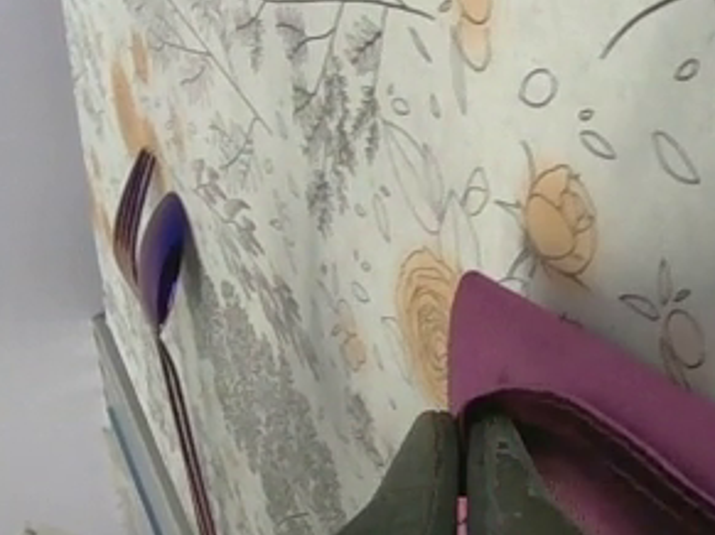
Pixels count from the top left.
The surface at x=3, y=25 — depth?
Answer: Maybe 578 millimeters.
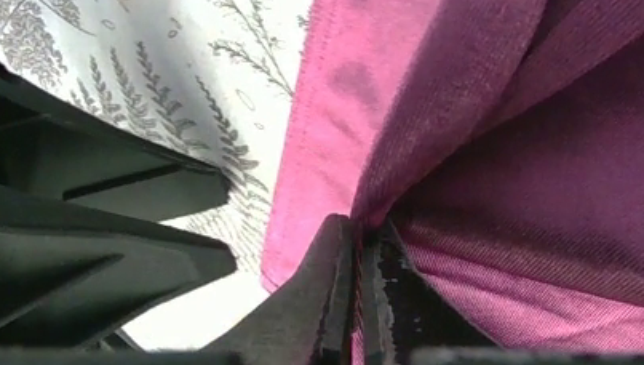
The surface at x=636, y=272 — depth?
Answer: Maybe 146 millimeters.
